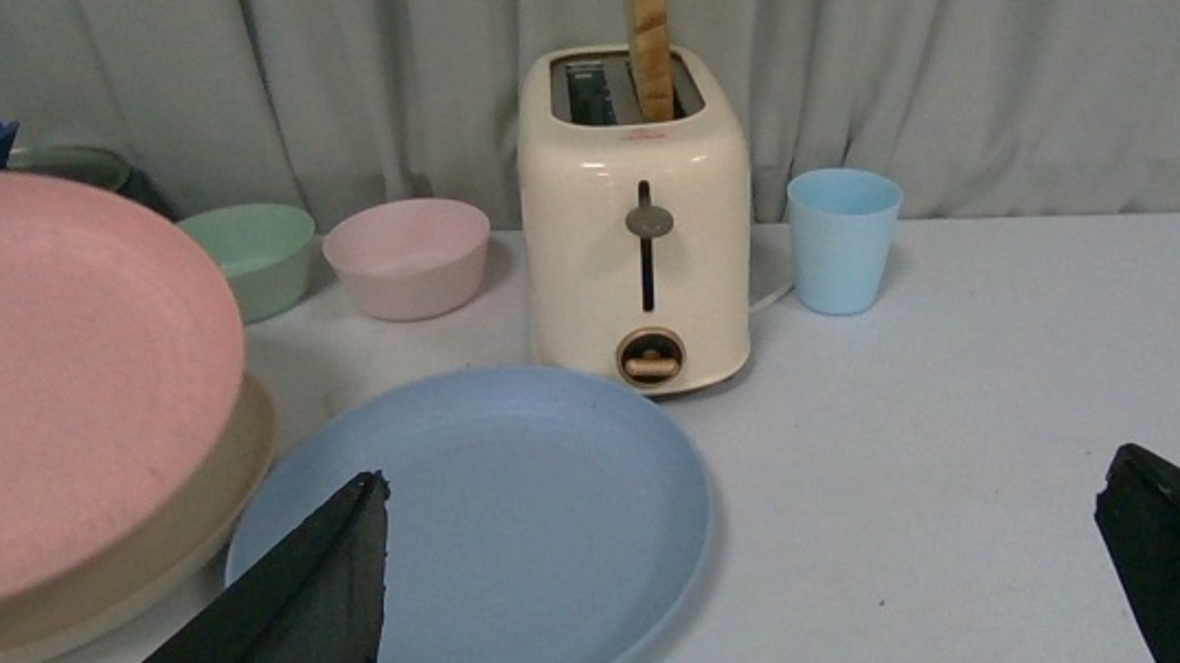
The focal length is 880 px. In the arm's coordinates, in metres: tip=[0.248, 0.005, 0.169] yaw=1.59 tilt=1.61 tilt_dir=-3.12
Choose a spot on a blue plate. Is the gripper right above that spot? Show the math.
Blue plate: pixel (551, 506)
Where the gripper would land: below the image
Error right in the image ≈ -0.061 m
Error up in the image ≈ 0.269 m
Image right, in the arm's axes = (cos(yaw), sin(yaw)) = (cos(1.59), sin(1.59)) = (-0.019, 1.000)
Image up, in the arm's axes = (-sin(yaw), cos(yaw)) = (-1.000, -0.019)
Move = error right · image right + error up · image up = -0.061 · (-0.019, 1.000) + 0.269 · (-1.000, -0.019) = (-0.268, -0.066) m
New position = tip + move = (0.248, 0.005) + (-0.268, -0.066) = (-0.020, -0.061) m
Length of the move = √((-0.268)² + (-0.066)²) = 0.276 m
Lined up (within 0.02 m)? 0.276 ≥ 0.02, so no
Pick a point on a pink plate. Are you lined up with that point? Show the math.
Pink plate: pixel (88, 326)
Where the gripper would land: below the image
Error right in the image ≈ -0.278 m
Error up in the image ≈ 0.281 m
Image right, in the arm's axes = (cos(yaw), sin(yaw)) = (cos(1.59), sin(1.59)) = (-0.019, 1.000)
Image up, in the arm's axes = (-sin(yaw), cos(yaw)) = (-1.000, -0.019)
Move = error right · image right + error up · image up = -0.278 · (-0.019, 1.000) + 0.281 · (-1.000, -0.019) = (-0.276, -0.283) m
New position = tip + move = (0.248, 0.005) + (-0.276, -0.283) = (-0.028, -0.278) m
Length of the move = √((-0.276)² + (-0.283)²) = 0.395 m
Lined up (within 0.02 m)? 0.395 ≥ 0.02, so no
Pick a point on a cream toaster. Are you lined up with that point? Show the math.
Cream toaster: pixel (639, 214)
Where the gripper would land: below the image
Error right in the image ≈ -0.012 m
Error up in the image ≈ 0.336 m
Image right, in the arm's axes = (cos(yaw), sin(yaw)) = (cos(1.59), sin(1.59)) = (-0.019, 1.000)
Image up, in the arm's axes = (-sin(yaw), cos(yaw)) = (-1.000, -0.019)
Move = error right · image right + error up · image up = -0.012 · (-0.019, 1.000) + 0.336 · (-1.000, -0.019) = (-0.336, -0.018) m
New position = tip + move = (0.248, 0.005) + (-0.336, -0.018) = (-0.088, -0.013) m
Length of the move = √((-0.336)² + (-0.018)²) = 0.336 m
Lined up (within 0.02 m)? 0.336 ≥ 0.02, so no
